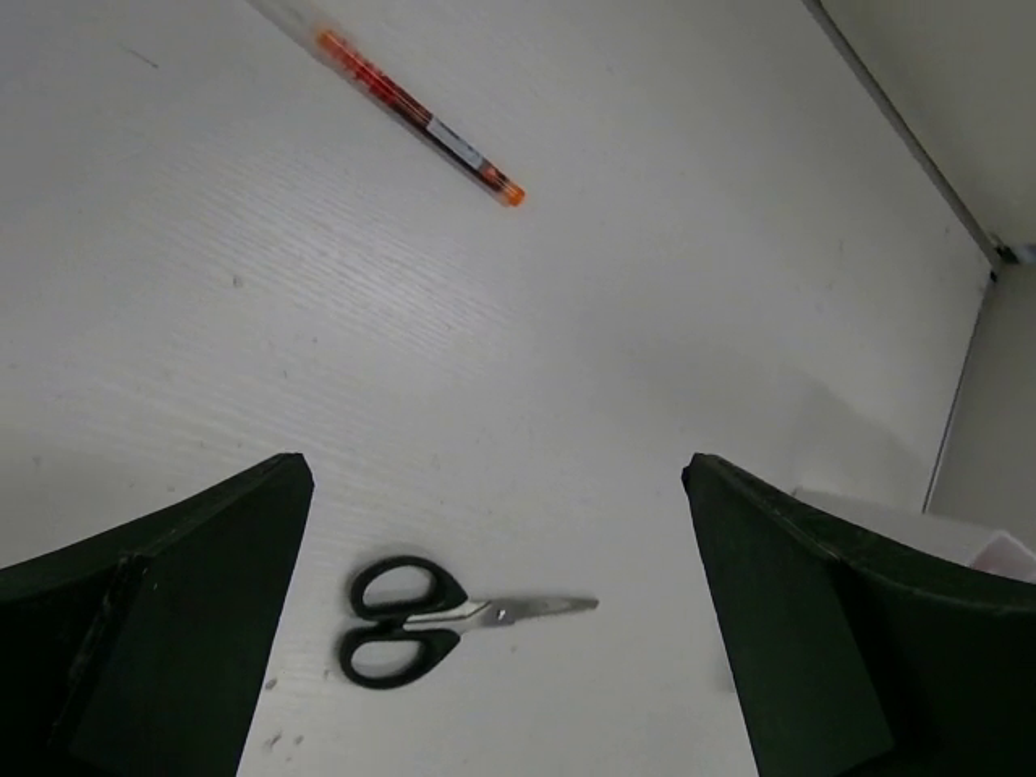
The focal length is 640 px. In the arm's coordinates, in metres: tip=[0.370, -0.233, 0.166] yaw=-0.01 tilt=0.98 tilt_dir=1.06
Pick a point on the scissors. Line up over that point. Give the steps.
Scissors: at (429, 622)
Going straight down, the gripper lands at: (307, 416)
Gap right in the image ≈ 0.056 m
Gap up in the image ≈ -0.106 m
Image right, in the arm's axes = (cos(yaw), sin(yaw)) = (cos(-0.01), sin(-0.01)) = (1.000, -0.010)
Image up, in the arm's axes = (-sin(yaw), cos(yaw)) = (0.010, 1.000)
Move = gap right * image right + gap up * image up = 0.056 * (1.000, -0.010) + (-0.106) * (0.010, 1.000) = (0.055, -0.107) m
New position = tip + move = (0.370, -0.233) + (0.055, -0.107) = (0.425, -0.340) m
Length of the move = sqrt(0.055^2 + (-0.107)^2) = 0.120 m
Lined up already (within 0.02 m)? 0.120 >= 0.02, so no
